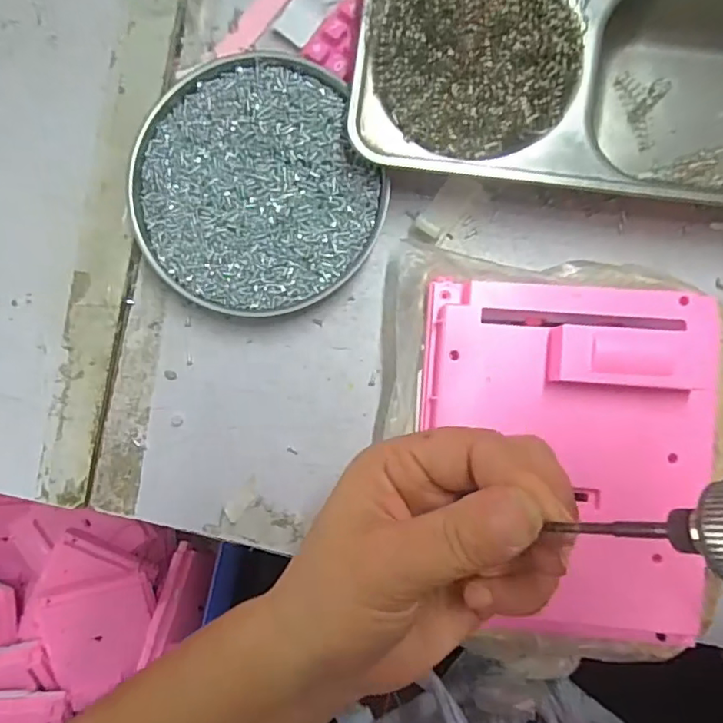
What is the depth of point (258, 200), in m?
0.299
